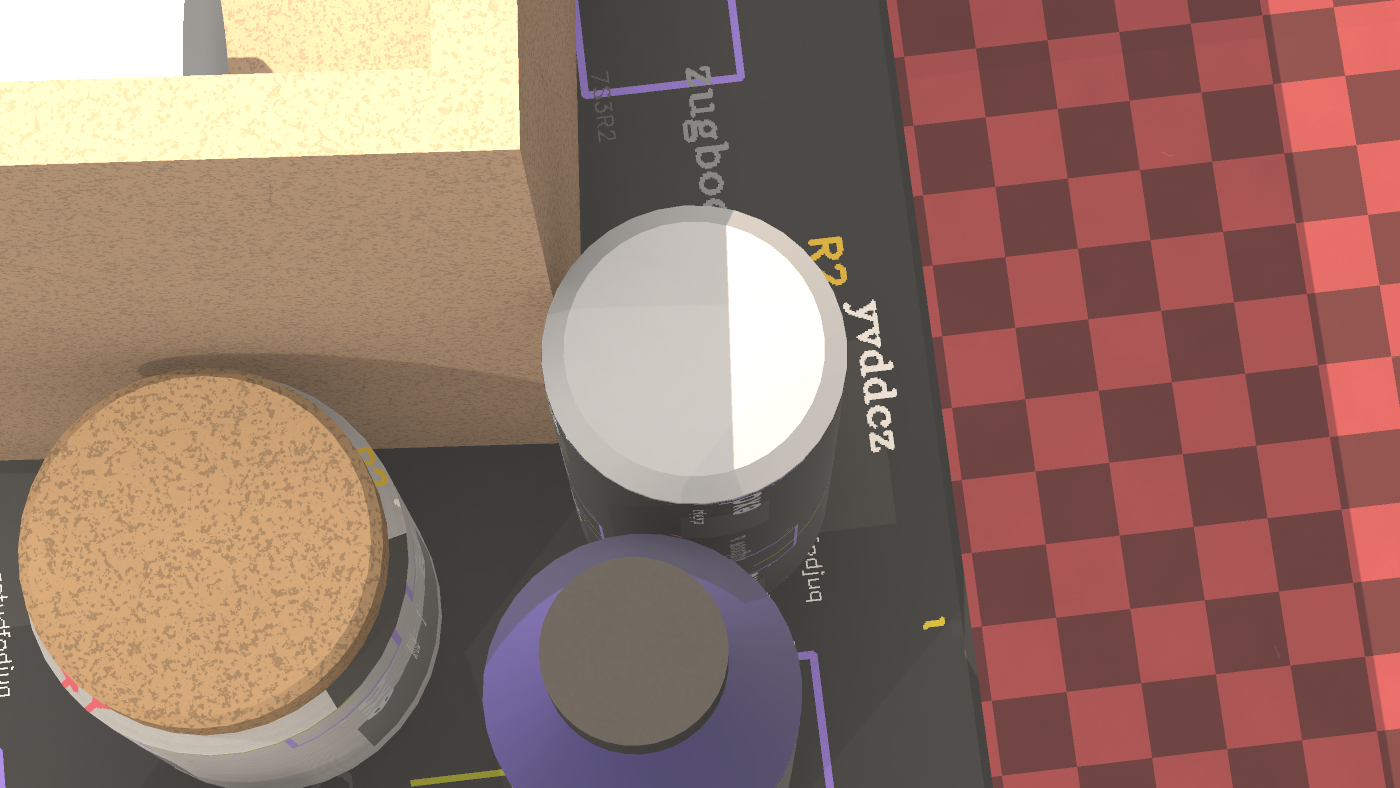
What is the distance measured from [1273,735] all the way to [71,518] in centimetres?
100.8

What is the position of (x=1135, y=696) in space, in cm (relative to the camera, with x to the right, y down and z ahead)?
(20.0, 13.9, 153.5)

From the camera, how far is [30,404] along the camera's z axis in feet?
2.152

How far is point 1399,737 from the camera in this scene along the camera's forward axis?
60.25 inches

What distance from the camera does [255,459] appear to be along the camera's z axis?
608 mm

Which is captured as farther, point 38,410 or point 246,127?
point 38,410

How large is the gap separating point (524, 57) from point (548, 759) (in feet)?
0.398

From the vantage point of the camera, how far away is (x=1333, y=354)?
5.145 feet

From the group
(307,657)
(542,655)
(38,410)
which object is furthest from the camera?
(38,410)

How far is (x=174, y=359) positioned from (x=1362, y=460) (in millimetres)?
1021

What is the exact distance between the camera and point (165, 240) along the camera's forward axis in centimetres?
53.8

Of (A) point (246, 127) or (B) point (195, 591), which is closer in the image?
(A) point (246, 127)

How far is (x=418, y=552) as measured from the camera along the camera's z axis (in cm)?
64.9

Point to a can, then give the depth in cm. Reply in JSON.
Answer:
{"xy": [698, 386], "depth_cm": 57.4}

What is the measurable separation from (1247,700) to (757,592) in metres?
0.992

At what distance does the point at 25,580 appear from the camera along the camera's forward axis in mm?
605

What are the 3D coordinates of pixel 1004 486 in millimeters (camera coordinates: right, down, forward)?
(142, 43, 1557)

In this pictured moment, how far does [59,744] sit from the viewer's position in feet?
2.285
